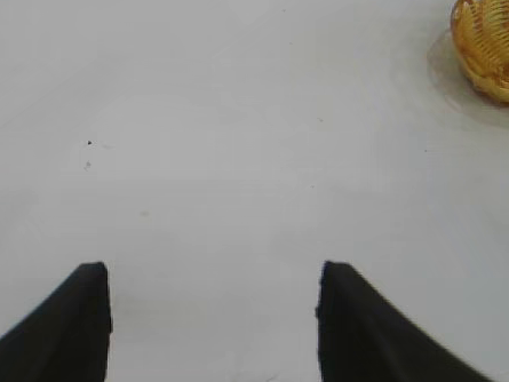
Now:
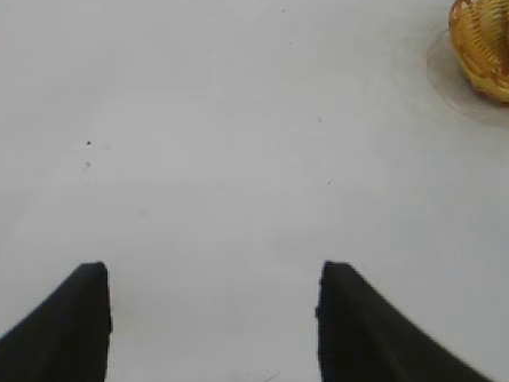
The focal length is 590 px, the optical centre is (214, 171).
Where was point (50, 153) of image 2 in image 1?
[51, 153]
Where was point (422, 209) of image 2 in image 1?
[424, 209]
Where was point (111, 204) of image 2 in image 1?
[112, 203]
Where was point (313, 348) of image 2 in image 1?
[314, 348]
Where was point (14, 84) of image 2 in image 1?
[14, 83]
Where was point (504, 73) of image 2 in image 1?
[506, 73]
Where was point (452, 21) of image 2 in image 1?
[453, 21]
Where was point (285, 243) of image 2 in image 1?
[286, 242]
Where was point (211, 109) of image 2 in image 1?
[211, 108]
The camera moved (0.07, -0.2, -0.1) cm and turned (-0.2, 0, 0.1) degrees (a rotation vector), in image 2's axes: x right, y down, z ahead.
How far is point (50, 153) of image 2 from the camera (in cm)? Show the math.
In image 1: (51, 153)
Lens distortion: small
With the camera's turn undone = (51, 153) rotated by (0.2, 0, -0.1) degrees = (51, 151)
Parallax in y = 151 - 153 = -2 px, too small to triangulate
Depth by eye ~ 42.2 cm
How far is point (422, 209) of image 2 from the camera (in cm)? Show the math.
In image 1: (424, 209)
Lens distortion: small
With the camera's turn undone = (424, 209) rotated by (0.2, 0, -0.1) degrees = (424, 207)
Parallax in x = 424 - 422 = 2 px, too small to triangulate
Depth by eye ~ 39.1 cm
